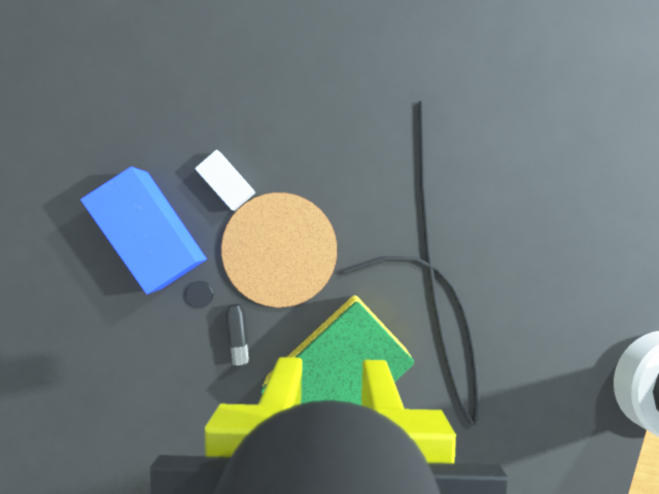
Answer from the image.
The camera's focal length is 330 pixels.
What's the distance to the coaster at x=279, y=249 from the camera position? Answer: I'd say 0.275 m.
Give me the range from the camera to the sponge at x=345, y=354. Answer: The sponge at x=345, y=354 sits about 0.256 m away.
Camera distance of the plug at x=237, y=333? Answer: It's roughly 0.270 m from the lens.
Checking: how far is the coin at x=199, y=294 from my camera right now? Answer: 0.277 m, roughly.
